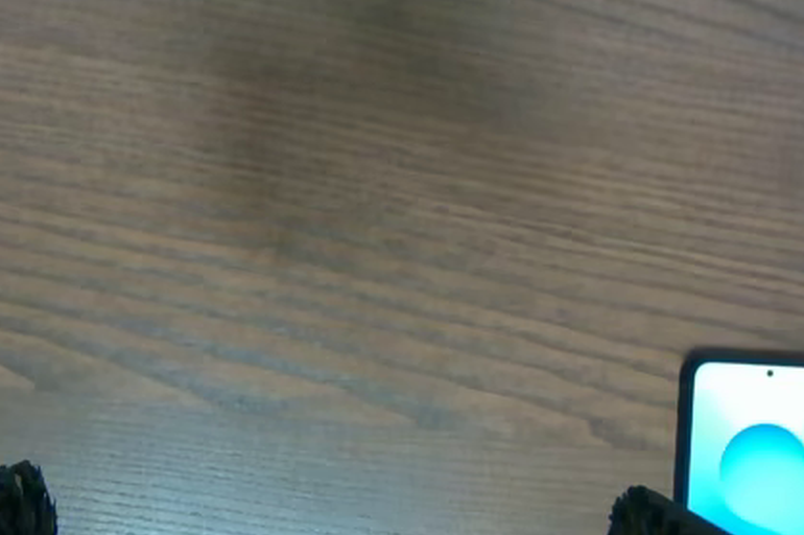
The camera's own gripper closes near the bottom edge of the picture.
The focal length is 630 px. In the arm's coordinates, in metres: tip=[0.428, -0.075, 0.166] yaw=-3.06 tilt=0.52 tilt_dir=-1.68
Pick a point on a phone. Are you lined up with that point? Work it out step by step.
Phone: at (762, 399)
Where the gripper would land: (283, 406)
Error right in the picture ~ 0.212 m
Error up in the picture ~ 0.003 m
Picture right, in the arm's axes = (cos(yaw), sin(yaw)) = (cos(-3.06), sin(-3.06)) = (-0.997, -0.082)
Picture up, in the arm's axes = (-sin(yaw), cos(yaw)) = (0.082, -0.997)
Move = error right * picture right + error up * picture up = 0.212 * (-0.997, -0.082) + 0.003 * (0.082, -0.997) = (-0.211, -0.020) m
New position = tip + move = (0.428, -0.075) + (-0.211, -0.020) = (0.217, -0.095) m
Distance to move = sqrt((-0.211)**2 + (-0.020)**2) = 0.212 m
Lined up (within 0.02 m)? 0.212 >= 0.02, so no
